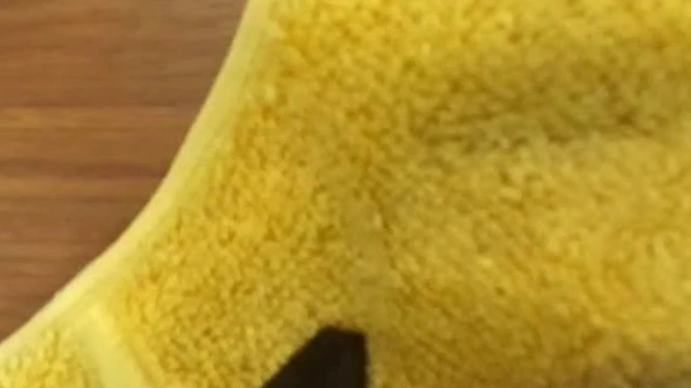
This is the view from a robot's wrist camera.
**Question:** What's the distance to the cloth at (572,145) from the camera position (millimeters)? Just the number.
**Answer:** 138

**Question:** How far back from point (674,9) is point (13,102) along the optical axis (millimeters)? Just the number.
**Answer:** 44

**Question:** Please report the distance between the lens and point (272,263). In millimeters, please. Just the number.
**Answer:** 149

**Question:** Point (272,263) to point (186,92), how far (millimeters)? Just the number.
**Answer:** 37

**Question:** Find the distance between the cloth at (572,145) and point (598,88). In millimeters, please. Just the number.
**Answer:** 9

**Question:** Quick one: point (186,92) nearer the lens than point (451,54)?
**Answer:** No

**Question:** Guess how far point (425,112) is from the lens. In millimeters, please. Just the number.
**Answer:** 141

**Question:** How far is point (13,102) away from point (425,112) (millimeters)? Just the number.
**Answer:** 80

